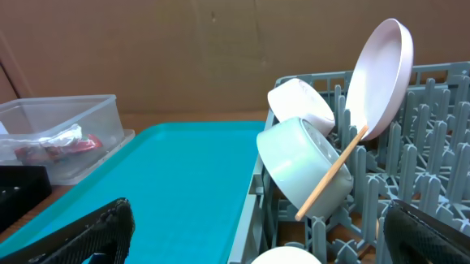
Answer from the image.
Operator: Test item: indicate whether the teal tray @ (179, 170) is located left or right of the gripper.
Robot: left
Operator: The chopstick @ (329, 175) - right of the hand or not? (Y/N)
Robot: Y.
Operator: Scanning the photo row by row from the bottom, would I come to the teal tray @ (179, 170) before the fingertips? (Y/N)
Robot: N.
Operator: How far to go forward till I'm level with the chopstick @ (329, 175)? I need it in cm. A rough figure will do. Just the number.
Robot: 11
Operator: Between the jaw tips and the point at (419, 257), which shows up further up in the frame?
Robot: The jaw tips.
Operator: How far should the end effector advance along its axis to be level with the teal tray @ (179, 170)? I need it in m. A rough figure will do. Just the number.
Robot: 0.30
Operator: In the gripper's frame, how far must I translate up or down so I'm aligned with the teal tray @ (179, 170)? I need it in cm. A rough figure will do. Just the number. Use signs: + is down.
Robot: 20
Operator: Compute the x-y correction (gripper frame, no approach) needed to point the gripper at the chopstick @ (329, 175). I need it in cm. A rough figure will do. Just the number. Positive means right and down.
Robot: (6, 6)
